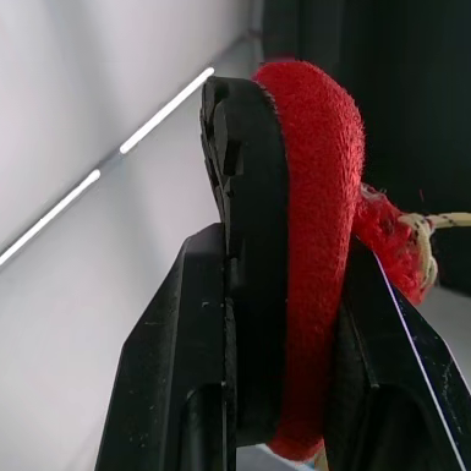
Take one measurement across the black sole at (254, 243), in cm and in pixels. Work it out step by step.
Real size ≈ 5.6 cm
Edge pixels: (235, 78), (276, 424)
Apparent size = √((276 − 235)² + (424 − 78)²) = 348 px
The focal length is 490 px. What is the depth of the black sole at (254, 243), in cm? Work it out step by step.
Distance = focal length × real size / apparent size = 490 × 5.6 / 348 = 7.9 cm
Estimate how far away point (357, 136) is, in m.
0.074
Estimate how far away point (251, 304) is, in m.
0.068
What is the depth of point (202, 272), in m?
0.071
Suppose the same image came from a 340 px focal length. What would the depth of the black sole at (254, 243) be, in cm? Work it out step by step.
Distance = focal length × real size / apparent size = 340 × 5.6 / 348 = 5.5 cm
